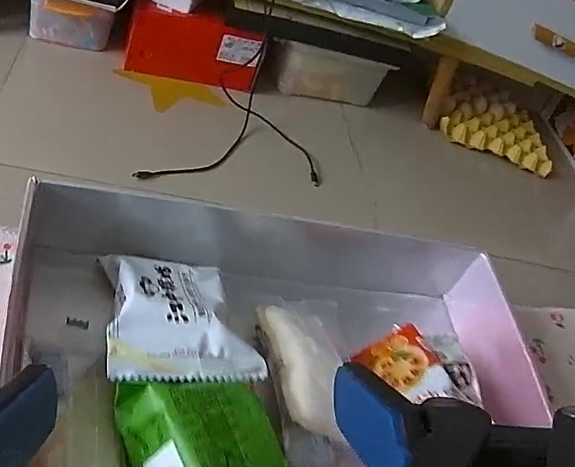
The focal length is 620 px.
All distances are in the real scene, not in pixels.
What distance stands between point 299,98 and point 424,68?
340 millimetres

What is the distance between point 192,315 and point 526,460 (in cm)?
17.4

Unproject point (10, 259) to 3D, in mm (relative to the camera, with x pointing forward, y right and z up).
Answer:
(272, -132, -13)

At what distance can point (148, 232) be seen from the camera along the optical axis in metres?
0.282

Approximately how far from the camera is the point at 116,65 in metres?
0.987

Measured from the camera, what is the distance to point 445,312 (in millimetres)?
360

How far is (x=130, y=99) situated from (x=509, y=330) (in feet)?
2.531

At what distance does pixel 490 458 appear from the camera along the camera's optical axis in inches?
3.69

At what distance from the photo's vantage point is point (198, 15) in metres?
0.942

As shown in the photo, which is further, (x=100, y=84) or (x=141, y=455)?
(x=100, y=84)

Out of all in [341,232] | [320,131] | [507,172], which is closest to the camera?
[341,232]

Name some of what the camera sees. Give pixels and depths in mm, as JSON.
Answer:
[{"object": "yellow egg tray", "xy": [496, 127], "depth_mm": 1251}, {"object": "red box", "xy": [196, 40], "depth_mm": 962}]

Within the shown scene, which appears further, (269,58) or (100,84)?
(269,58)

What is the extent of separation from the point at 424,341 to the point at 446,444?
0.710ft

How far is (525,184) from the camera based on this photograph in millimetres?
1208

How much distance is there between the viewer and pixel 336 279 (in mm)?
334

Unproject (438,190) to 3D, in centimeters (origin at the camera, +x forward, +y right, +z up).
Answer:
(107.0, 27.0, 7.6)

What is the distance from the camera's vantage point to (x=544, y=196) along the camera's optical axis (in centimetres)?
121.4
